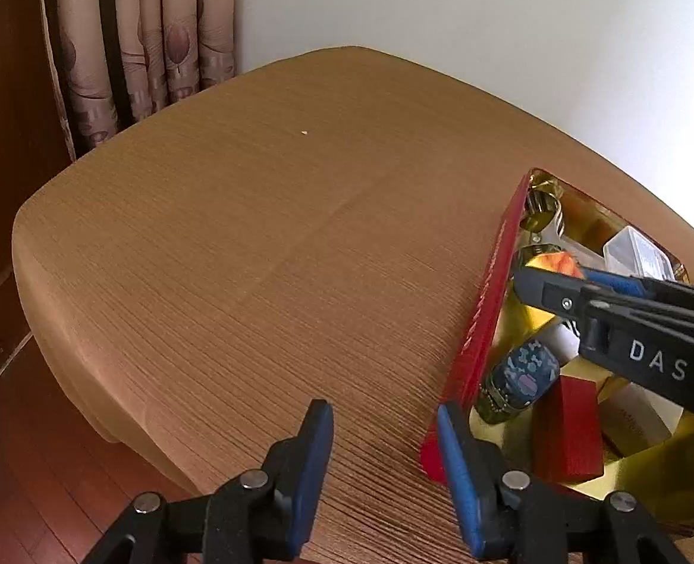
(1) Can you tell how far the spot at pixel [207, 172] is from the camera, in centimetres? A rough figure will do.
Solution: 29 centimetres
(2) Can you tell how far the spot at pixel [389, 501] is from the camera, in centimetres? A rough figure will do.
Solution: 15 centimetres
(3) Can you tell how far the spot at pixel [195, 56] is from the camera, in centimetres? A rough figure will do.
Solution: 67 centimetres
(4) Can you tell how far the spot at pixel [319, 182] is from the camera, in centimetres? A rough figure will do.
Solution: 29 centimetres
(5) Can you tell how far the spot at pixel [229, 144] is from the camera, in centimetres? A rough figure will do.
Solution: 32 centimetres
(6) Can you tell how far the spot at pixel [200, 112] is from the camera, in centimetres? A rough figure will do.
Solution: 36 centimetres
